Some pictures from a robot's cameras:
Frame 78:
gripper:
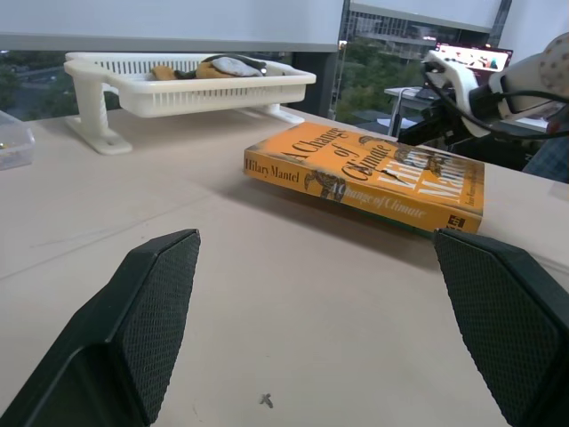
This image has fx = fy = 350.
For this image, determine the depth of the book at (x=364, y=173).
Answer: Around 0.361 m
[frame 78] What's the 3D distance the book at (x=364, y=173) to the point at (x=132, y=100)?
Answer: Around 0.321 m
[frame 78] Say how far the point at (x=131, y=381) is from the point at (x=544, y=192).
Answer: Around 0.632 m
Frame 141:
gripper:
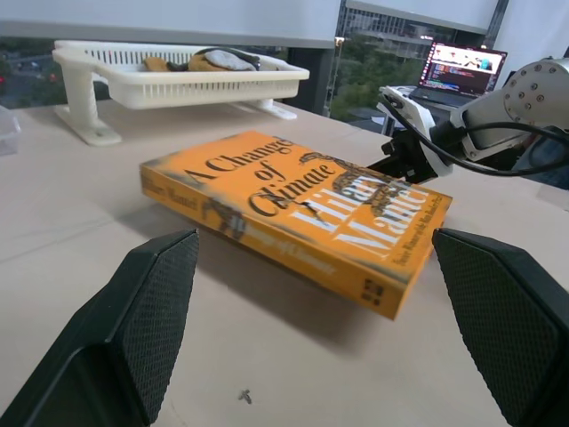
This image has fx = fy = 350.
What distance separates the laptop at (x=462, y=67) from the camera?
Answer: Around 1.356 m
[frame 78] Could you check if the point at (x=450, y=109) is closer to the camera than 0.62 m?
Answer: Yes
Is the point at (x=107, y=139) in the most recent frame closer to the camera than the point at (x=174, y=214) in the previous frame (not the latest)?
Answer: No
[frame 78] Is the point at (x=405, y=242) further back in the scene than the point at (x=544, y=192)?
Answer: No
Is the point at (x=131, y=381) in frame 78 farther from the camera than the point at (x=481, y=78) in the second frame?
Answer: No
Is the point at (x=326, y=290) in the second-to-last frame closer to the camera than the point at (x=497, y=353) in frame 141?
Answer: No
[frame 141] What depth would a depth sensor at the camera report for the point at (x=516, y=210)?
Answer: Around 0.477 m
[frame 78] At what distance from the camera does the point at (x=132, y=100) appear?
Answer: Around 0.463 m
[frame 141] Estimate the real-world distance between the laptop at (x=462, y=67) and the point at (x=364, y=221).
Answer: Around 1.386 m
